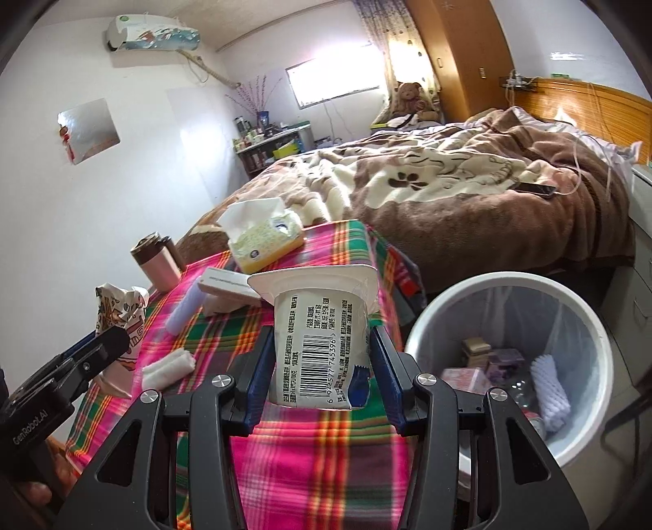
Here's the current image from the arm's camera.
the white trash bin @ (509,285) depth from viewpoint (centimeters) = 24.5
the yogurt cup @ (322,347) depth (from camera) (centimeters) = 10.2
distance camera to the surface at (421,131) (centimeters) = 136.8
